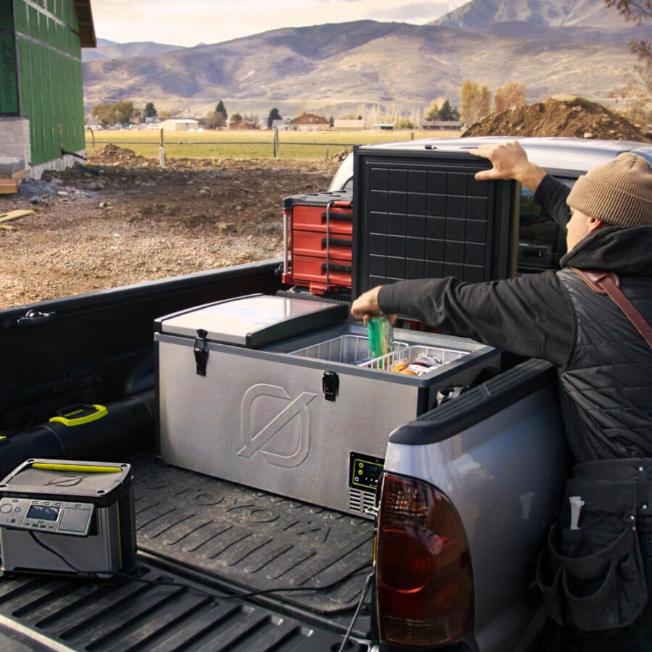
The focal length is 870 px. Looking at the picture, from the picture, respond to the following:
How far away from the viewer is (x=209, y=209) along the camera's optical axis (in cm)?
1972

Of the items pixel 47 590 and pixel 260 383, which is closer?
pixel 47 590

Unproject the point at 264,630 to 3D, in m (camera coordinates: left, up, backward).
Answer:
(0.16, -0.79, -2.26)

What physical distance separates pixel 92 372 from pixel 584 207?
2.11 meters

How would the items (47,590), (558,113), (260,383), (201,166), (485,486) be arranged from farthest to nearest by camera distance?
(201,166) > (558,113) > (260,383) > (47,590) > (485,486)

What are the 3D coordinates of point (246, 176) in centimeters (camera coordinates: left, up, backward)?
(243, 458, -2661)

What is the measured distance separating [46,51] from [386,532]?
24922mm

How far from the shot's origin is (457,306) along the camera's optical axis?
233 centimetres

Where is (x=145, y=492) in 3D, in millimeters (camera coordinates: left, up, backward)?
(640, -589, -3078)

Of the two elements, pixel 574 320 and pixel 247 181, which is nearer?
pixel 574 320

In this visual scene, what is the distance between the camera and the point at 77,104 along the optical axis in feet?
97.7

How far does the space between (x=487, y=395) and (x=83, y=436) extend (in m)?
1.72

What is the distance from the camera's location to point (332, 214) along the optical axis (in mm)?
3795

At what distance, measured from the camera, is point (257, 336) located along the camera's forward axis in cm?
305

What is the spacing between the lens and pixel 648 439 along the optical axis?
2.08 m

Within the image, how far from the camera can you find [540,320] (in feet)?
7.27

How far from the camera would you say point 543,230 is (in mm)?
3994

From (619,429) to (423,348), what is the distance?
1.25 m

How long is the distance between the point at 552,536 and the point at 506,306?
0.59 m

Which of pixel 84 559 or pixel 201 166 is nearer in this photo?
pixel 84 559

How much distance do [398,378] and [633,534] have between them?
2.94 ft

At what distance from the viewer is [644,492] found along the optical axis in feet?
6.67

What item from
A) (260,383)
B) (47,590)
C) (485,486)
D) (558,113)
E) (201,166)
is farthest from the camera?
(201,166)
